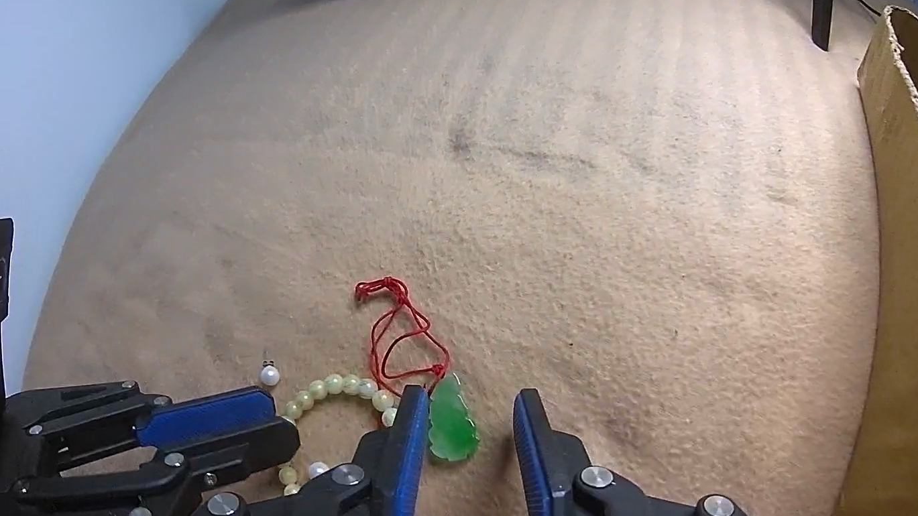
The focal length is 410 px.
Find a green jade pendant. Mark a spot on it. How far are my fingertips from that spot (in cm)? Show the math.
Where the fingertips would meet: pixel (467, 403), depth ~ 12.9 cm
Green jade pendant: pixel (454, 436), depth ~ 13.5 cm
Ahead = object depth - fingertip depth = 13.5 - 12.9 = 0.6 cm
Right of the fingertips ~ -0.4 cm
Down from the fingertips ~ 1.4 cm
Straight-line distance = sqrt(ahead**2 + right**2 + down**2) = sqrt(0.6**2 + (-0.4)**2 + 1.4**2) = 1.6 cm
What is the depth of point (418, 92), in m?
0.209
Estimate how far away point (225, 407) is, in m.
0.137
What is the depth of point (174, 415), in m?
0.122
